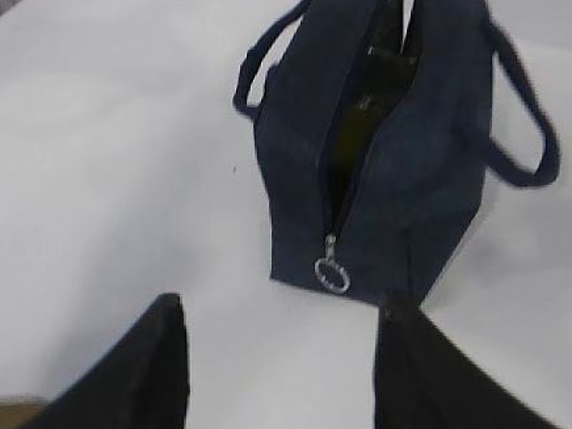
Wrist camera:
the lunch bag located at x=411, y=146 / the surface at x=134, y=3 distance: 24 in.
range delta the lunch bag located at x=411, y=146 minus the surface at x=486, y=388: 12 in.
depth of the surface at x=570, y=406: 18 in.
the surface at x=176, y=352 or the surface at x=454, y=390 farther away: The surface at x=176, y=352.
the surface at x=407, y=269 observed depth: 19 in.
